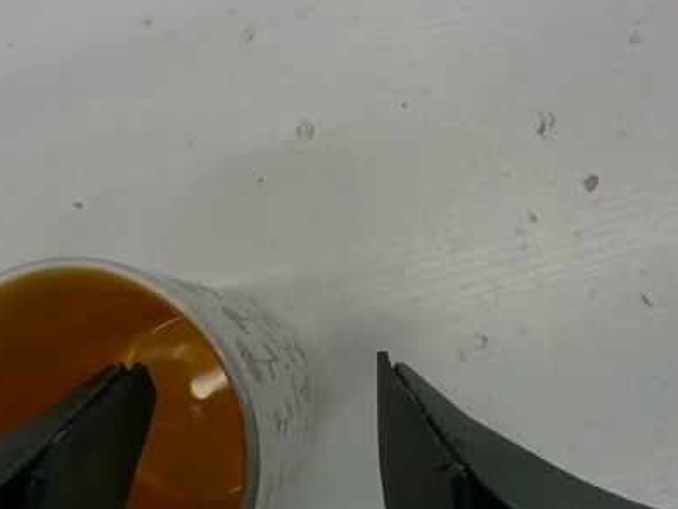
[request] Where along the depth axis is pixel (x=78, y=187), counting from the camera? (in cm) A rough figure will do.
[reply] 28 cm
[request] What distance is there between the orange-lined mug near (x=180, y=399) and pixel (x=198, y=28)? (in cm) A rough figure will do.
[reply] 15 cm
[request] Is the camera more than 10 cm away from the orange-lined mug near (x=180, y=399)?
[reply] yes
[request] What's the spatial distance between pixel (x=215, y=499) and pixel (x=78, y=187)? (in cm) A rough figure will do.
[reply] 14 cm
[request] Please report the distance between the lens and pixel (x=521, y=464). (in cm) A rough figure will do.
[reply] 9 cm
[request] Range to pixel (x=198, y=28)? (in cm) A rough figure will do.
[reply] 28 cm
